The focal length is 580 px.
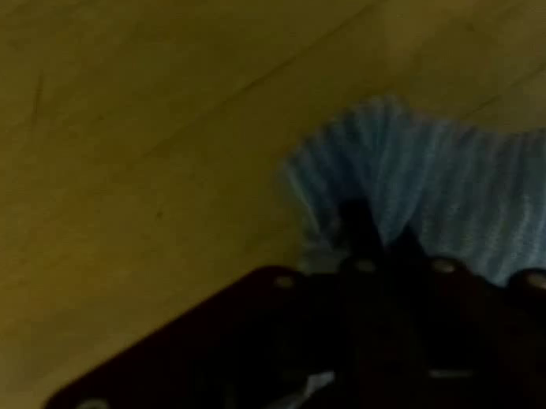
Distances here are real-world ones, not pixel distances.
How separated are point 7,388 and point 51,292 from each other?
0.04m

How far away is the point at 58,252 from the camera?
15.6cm

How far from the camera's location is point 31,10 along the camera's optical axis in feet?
0.38

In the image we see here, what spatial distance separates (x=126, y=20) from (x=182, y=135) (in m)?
0.03

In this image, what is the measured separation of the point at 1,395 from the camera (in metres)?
0.18

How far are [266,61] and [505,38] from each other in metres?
0.07

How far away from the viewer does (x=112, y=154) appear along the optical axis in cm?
14.2

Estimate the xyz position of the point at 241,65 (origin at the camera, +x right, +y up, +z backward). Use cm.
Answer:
(-0.7, 3.3, -13.6)

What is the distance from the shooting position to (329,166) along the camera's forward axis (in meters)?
0.16

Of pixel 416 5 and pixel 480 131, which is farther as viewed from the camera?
pixel 480 131

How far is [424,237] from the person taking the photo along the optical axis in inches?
6.63

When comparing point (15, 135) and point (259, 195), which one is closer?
point (15, 135)

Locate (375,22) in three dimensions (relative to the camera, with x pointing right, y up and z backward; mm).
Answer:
(25, 44, -139)

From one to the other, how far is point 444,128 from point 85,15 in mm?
99

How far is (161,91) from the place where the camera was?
0.14m

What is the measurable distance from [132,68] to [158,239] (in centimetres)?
5.2

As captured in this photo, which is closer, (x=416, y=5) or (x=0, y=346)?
(x=416, y=5)

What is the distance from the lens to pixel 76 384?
92 mm

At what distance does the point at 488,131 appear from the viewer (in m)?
0.17

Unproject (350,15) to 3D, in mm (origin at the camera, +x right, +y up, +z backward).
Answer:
(18, 45, -136)

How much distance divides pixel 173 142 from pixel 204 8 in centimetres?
3.5
